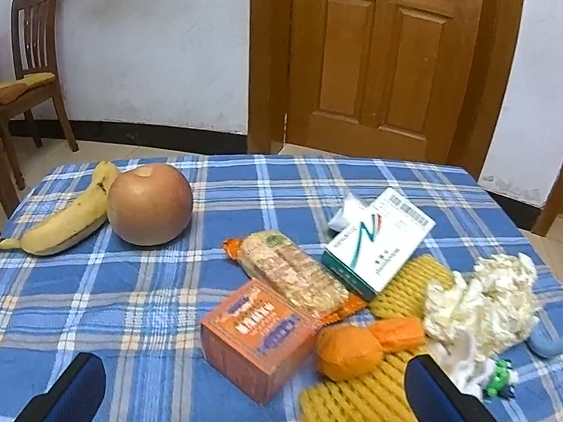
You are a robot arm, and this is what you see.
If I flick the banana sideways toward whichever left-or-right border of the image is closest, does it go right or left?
Left.
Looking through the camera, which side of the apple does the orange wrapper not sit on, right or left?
Left.
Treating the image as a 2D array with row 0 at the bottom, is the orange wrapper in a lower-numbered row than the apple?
Yes.
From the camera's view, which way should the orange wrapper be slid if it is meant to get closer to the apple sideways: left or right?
Left.
